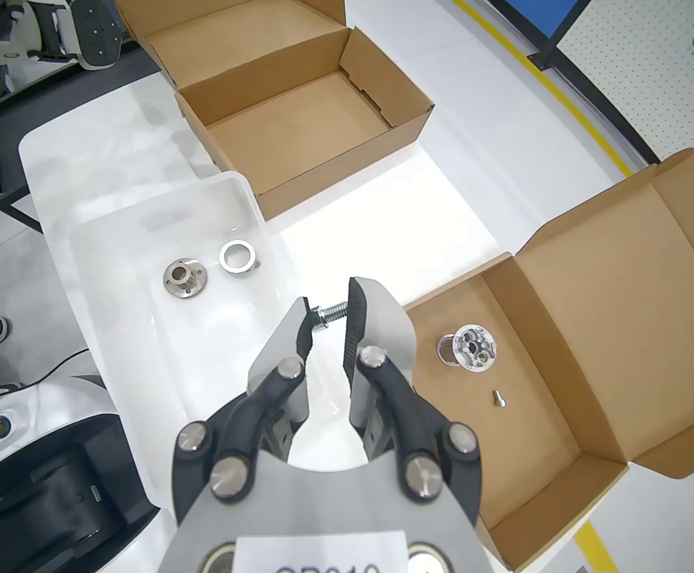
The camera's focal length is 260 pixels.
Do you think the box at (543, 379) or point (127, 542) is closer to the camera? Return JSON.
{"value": "box at (543, 379)"}
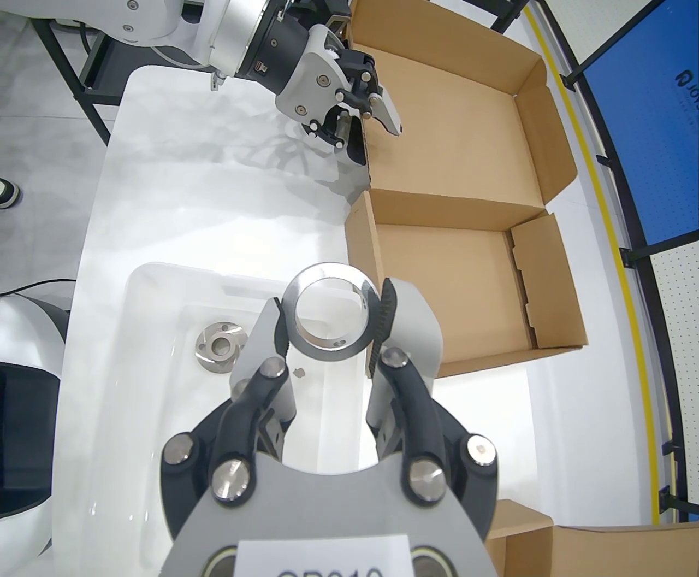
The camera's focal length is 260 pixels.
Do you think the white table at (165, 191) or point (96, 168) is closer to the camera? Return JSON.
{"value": "white table at (165, 191)"}
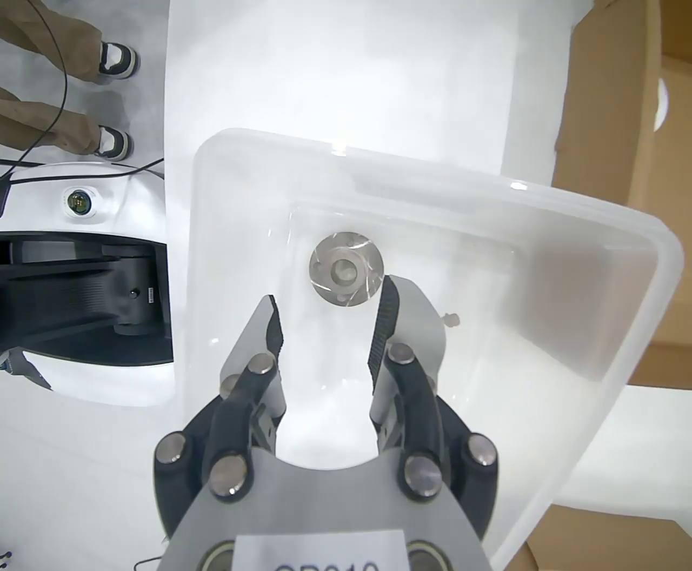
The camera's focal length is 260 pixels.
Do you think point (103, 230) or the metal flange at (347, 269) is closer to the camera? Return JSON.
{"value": "metal flange at (347, 269)"}
